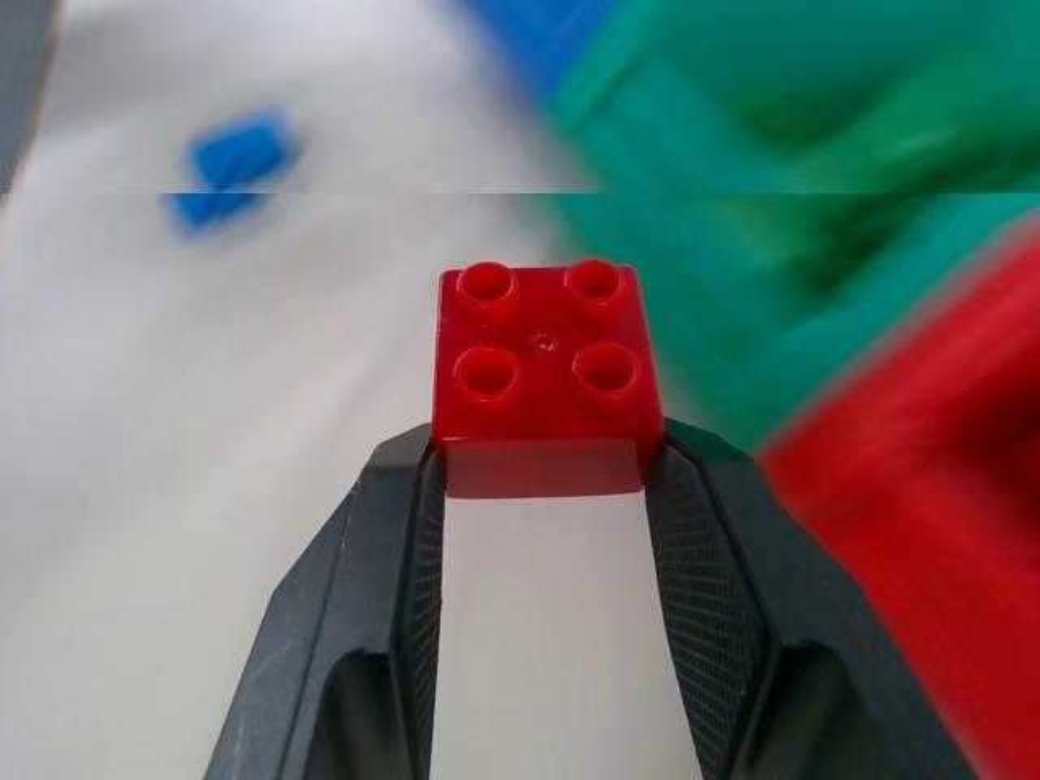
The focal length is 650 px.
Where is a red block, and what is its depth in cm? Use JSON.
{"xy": [546, 402], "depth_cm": 8.9}
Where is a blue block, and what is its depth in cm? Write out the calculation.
Pixel: (251, 150)
Edge pixels: (198, 173), (289, 133)
Size in the image = √((289 - 198)² + (173 - 133)²) = 99 px
Real size ≈ 3.8 cm
Distance from the camera = focal length × real size / size in the image = 650 × 3.8 / 99 = 24.9 cm
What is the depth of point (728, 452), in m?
0.08
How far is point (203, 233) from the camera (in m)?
0.23
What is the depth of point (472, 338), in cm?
9.6
